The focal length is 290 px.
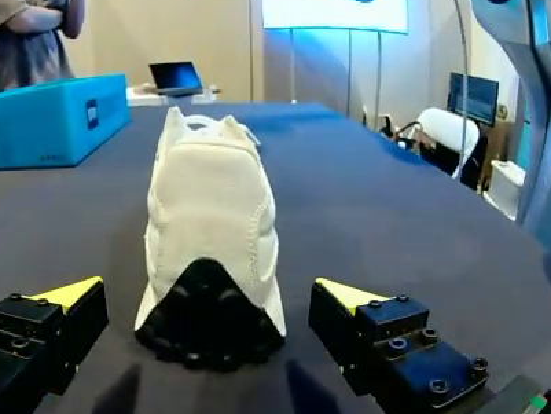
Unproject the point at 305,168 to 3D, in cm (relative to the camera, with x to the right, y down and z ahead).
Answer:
(4.7, -5.7, 44.0)

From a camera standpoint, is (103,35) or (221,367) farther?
(103,35)

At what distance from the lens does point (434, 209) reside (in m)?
0.34

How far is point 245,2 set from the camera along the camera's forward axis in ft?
6.32

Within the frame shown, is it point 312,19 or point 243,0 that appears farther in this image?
point 243,0

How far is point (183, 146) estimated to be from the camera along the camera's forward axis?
0.11m

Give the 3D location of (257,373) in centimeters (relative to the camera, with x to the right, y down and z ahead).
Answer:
(-0.5, 9.5, 14.7)

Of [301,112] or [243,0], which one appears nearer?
[301,112]

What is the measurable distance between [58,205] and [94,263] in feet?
0.45

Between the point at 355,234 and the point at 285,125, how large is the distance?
1.560ft

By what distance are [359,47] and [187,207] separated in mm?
2385

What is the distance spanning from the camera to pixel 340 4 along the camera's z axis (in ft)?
5.11

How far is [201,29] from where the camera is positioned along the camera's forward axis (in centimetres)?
202.3

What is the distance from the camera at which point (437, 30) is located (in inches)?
77.06

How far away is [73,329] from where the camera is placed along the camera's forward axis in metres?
0.07

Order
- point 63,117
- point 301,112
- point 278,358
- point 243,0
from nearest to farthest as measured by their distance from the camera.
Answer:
1. point 278,358
2. point 63,117
3. point 301,112
4. point 243,0

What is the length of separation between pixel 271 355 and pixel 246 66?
2.37 m

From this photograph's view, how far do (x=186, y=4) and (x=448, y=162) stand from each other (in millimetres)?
2249

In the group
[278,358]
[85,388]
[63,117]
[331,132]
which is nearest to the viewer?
[85,388]

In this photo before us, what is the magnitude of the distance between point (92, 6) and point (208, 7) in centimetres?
117.3

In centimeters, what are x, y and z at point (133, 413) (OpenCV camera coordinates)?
(-6.3, 11.0, 10.9)

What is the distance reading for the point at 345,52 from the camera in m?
2.04

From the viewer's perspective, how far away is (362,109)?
7.307 feet
